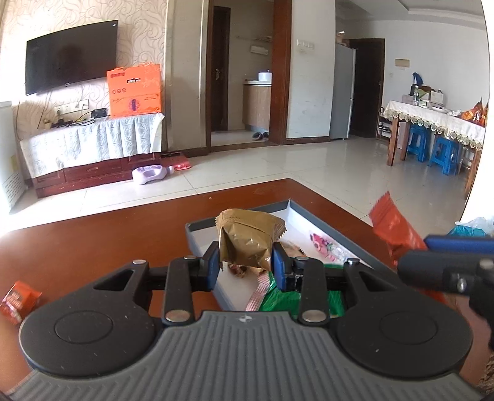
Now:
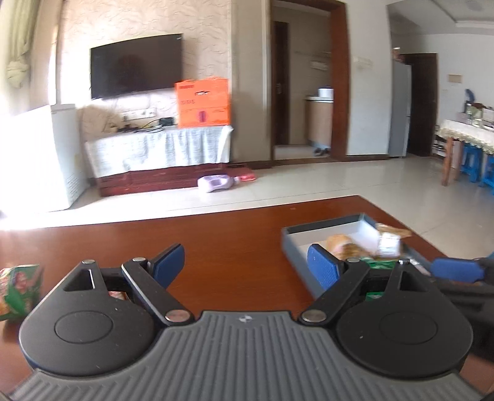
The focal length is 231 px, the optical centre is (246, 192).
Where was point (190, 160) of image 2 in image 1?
[123, 152]
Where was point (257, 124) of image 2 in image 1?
[192, 110]
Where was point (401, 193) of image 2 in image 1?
[345, 174]
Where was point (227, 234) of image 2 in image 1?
[130, 234]
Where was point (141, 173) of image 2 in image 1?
[75, 170]
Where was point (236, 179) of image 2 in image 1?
[170, 168]
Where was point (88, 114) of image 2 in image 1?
[23, 111]
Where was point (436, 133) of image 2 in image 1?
[381, 114]
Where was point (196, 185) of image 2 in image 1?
[131, 178]
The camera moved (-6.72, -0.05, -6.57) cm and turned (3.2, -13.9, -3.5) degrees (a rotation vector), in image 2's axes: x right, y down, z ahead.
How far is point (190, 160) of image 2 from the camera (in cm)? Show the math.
Same point in image 1: (123, 152)
Lens distortion: too large to triangulate
Estimated depth ~ 182.4 cm
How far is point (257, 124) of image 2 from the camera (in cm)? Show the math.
Same point in image 1: (192, 110)
Lens distortion: too large to triangulate
Estimated depth ~ 226.5 cm
